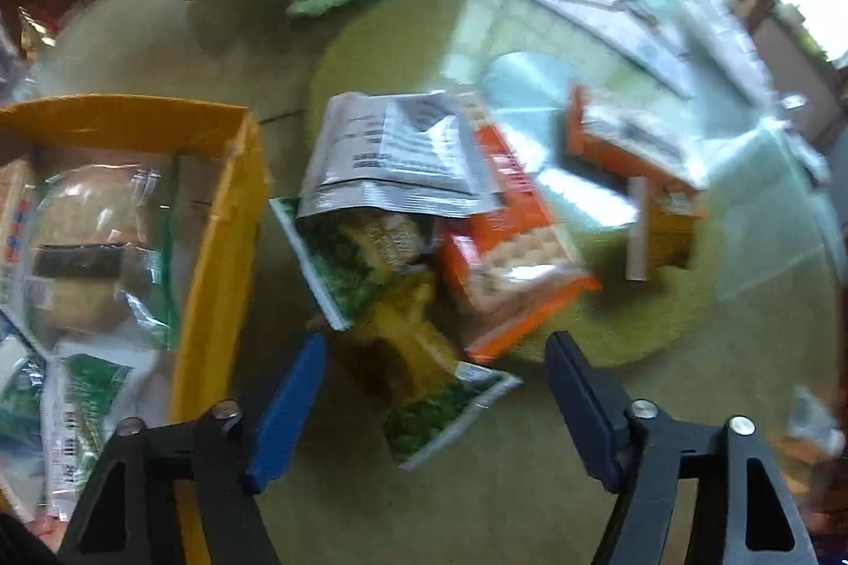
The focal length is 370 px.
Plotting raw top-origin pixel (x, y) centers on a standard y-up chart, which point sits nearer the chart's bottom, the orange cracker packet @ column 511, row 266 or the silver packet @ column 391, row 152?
the silver packet
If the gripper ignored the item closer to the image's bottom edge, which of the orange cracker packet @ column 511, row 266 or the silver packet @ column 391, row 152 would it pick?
the silver packet
